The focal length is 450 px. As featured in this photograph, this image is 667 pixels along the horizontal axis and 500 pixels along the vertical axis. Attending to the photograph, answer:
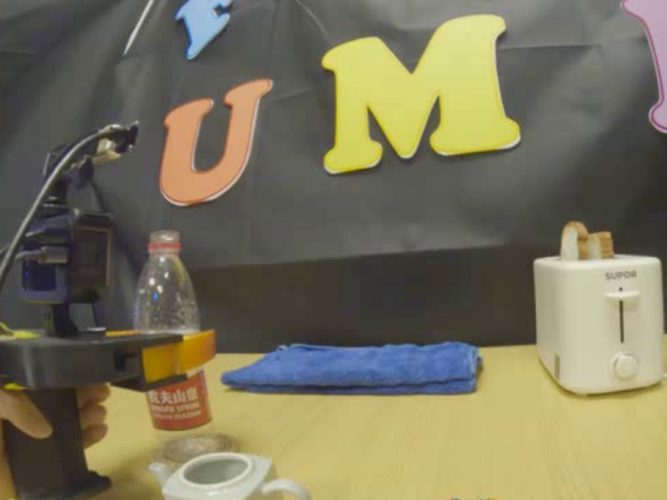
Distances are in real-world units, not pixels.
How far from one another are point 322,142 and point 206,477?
0.745m

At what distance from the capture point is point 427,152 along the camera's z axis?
751mm

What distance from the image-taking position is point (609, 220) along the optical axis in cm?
59.4

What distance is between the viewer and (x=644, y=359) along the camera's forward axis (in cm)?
37.3

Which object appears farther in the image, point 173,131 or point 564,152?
point 173,131

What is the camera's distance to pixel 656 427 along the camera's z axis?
28.3 centimetres

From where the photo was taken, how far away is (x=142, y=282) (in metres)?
0.357

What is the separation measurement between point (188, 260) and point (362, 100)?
52.4cm

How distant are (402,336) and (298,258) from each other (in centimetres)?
25.7

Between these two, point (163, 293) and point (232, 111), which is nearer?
point (163, 293)

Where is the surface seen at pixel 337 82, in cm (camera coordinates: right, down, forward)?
(-1.4, -39.0, 86.1)

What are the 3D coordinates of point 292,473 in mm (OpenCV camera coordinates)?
(-47, 204, 326)

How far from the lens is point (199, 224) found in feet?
3.162

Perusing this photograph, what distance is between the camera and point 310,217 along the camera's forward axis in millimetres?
846

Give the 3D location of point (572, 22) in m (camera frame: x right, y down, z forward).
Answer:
(0.381, -0.495, 0.627)

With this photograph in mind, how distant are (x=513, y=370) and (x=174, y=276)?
0.452 meters

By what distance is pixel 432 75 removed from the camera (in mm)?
756

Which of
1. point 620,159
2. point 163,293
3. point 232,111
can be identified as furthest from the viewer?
point 232,111

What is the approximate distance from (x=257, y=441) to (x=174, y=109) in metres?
0.983

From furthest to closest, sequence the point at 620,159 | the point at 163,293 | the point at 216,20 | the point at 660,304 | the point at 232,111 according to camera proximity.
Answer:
the point at 216,20, the point at 232,111, the point at 620,159, the point at 660,304, the point at 163,293

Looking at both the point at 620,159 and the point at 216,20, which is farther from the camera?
the point at 216,20

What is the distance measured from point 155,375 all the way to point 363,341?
544 millimetres

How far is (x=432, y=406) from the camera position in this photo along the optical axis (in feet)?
1.507
